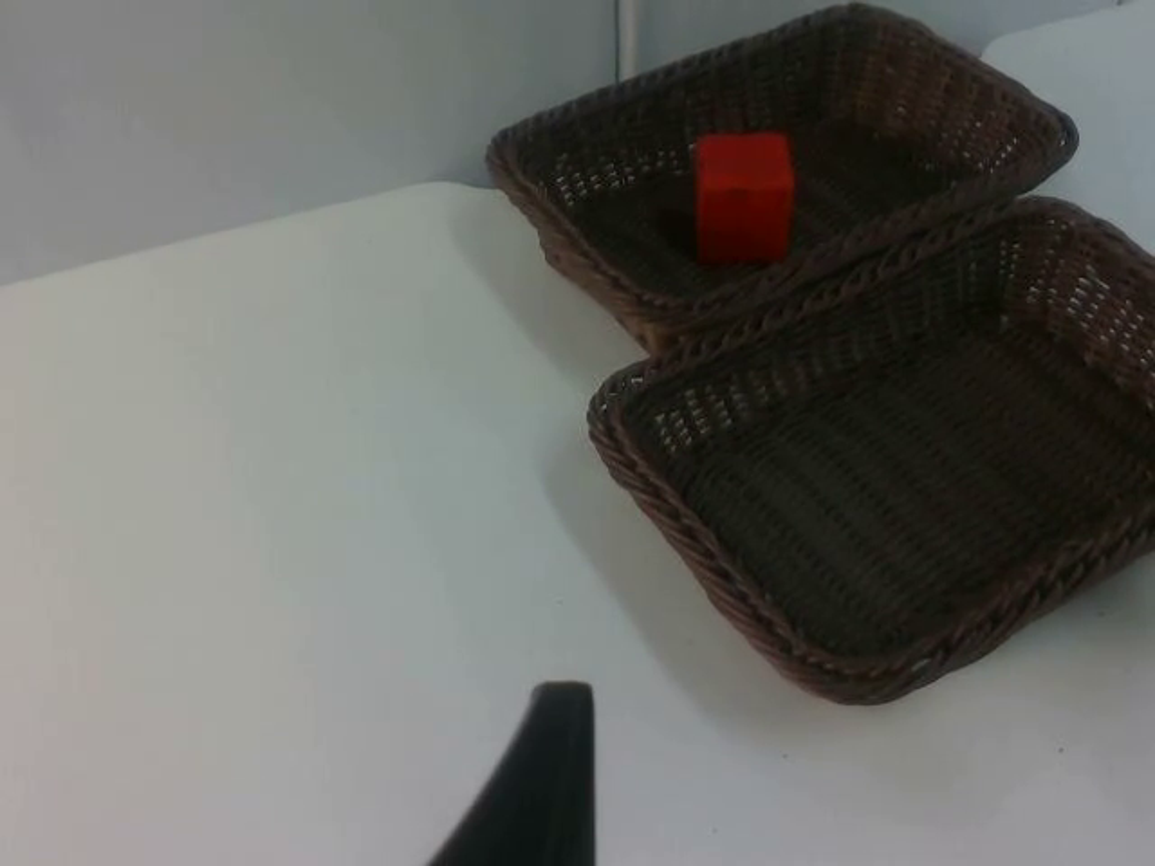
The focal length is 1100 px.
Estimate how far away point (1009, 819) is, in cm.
43.5
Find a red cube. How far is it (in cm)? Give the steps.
Location: (744, 170)
Opposite edges: (745, 134), (745, 260)
Size in pixels = 260 - 134 = 126 px
Physical size ≈ 6.8 cm
Depth = focal length * physical size / size in pixels = 1100 * 6.8 / 126 = 59.4 cm
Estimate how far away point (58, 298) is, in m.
0.65
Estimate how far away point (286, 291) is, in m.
0.65
